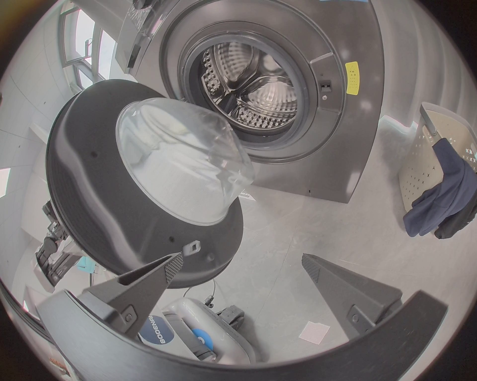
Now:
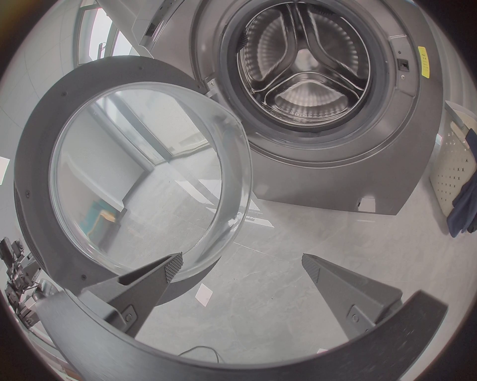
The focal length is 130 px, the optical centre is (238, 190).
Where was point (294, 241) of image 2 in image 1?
[260, 216]
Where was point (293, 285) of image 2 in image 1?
[255, 249]
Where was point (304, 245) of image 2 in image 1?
[267, 219]
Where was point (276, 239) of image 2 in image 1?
[247, 214]
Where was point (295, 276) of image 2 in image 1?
[257, 242]
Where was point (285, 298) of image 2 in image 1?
[249, 258]
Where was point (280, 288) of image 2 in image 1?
[247, 250]
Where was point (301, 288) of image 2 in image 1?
[261, 251]
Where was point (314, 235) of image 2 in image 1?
[275, 212]
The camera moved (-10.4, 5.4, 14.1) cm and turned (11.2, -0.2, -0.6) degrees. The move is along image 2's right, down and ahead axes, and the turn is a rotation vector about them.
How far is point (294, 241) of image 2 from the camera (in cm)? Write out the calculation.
Match in image 1: (260, 216)
Lens distortion: too large to triangulate
Estimated depth ≈ 44.7 cm
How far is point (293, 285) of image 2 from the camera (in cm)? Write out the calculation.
Match in image 1: (255, 249)
Lens distortion: too large to triangulate
Estimated depth ≈ 35.1 cm
